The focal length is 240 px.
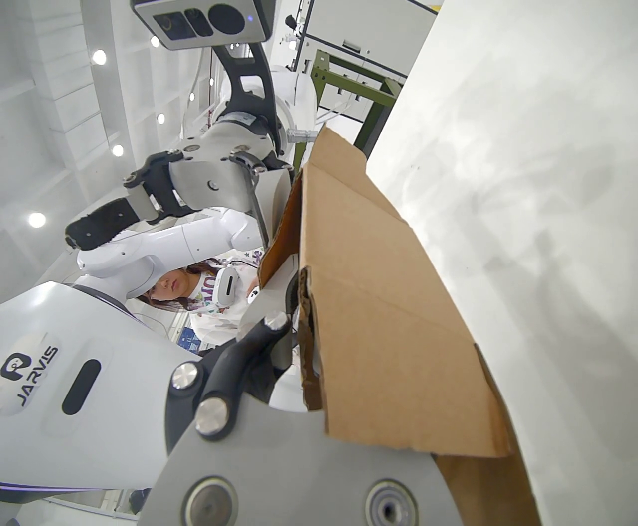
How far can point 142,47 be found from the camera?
3.90 metres

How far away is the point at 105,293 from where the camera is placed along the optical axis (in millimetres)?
402

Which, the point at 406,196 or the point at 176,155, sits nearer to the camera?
the point at 176,155

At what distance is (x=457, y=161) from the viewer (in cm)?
27.9

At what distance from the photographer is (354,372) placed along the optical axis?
56mm

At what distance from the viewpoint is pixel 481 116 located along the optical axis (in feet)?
0.83

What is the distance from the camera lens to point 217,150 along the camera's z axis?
0.16m

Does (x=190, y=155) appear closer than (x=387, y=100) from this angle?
Yes

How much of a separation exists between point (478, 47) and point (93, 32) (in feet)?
18.54

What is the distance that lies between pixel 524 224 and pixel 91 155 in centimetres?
558.3

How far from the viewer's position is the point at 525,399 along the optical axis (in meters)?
0.16

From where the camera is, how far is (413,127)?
39.4 centimetres

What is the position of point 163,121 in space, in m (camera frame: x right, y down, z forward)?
(-3.233, -2.677, 4.830)

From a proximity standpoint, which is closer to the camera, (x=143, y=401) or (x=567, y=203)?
(x=567, y=203)

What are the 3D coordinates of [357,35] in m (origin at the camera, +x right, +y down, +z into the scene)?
(0.216, -1.129, 1.206)

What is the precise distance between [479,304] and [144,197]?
0.29 meters

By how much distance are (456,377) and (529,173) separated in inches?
8.19
